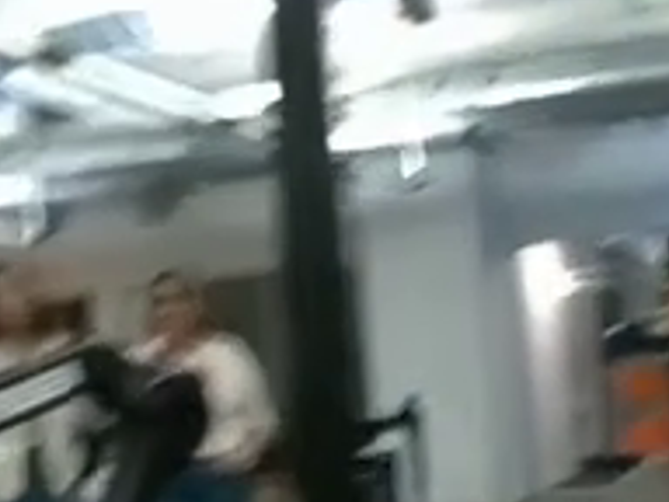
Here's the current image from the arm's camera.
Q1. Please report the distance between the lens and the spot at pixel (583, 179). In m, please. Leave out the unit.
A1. 5.35

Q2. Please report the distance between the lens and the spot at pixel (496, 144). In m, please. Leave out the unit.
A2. 5.50

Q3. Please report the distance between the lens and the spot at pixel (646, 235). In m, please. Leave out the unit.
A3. 5.25

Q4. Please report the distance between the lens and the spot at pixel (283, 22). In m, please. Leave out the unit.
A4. 0.70

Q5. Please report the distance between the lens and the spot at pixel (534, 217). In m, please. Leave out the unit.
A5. 5.41

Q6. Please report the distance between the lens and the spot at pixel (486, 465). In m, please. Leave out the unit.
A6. 5.49

